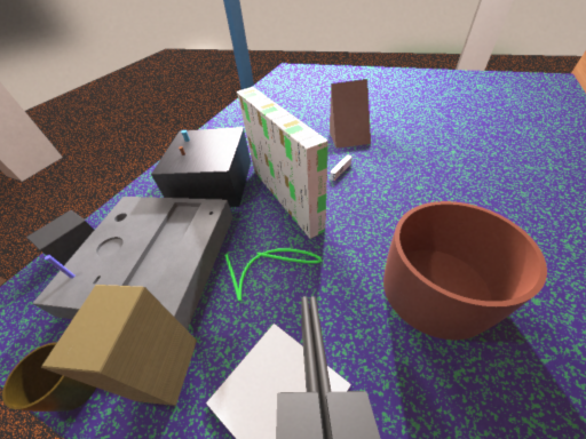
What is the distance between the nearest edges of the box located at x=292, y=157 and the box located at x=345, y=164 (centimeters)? 6.4
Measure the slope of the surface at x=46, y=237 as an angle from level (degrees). 1
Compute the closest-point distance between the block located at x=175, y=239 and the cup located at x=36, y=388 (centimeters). 3.4
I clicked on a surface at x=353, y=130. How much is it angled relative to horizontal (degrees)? 55
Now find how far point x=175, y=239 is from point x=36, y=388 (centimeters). 16.9
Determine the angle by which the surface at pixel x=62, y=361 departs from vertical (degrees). 88
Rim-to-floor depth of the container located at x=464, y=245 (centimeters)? 6.5
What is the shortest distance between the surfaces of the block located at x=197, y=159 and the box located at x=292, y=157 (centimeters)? 1.0
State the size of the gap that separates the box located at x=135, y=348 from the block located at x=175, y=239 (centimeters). 0.6
